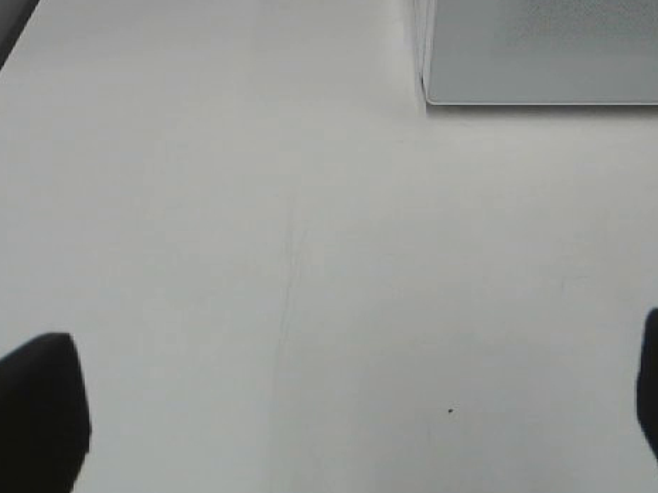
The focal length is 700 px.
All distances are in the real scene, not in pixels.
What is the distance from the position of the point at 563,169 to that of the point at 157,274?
28.6 cm

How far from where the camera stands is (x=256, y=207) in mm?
478

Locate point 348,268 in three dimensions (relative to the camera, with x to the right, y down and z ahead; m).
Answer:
(0.013, 0.014, 0.443)

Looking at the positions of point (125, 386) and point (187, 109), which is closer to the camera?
point (125, 386)

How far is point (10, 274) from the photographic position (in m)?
0.453

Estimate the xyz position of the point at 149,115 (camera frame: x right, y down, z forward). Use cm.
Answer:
(-13.8, -10.1, 54.2)

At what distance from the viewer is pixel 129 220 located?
476 millimetres

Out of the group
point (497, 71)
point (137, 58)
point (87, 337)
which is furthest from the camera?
point (137, 58)

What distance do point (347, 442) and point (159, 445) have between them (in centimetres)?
9.8

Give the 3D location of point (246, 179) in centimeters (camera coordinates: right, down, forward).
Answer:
(-5.8, -4.8, 49.4)

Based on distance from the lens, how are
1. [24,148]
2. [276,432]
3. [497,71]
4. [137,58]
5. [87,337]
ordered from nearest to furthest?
[276,432] < [87,337] < [497,71] < [24,148] < [137,58]

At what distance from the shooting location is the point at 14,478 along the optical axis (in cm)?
10.4

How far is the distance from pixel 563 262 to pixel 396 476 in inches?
6.80

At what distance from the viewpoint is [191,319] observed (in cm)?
42.5

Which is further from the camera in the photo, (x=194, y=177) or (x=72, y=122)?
(x=72, y=122)

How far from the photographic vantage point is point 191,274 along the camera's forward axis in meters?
0.446

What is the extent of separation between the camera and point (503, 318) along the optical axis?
1.360 ft

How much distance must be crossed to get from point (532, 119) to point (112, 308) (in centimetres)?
32.5

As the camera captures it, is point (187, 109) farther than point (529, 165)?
Yes

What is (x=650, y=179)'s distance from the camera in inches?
18.75

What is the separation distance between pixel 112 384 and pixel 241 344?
7.2cm

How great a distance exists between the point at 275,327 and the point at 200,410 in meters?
0.062

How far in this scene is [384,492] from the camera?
0.357 m
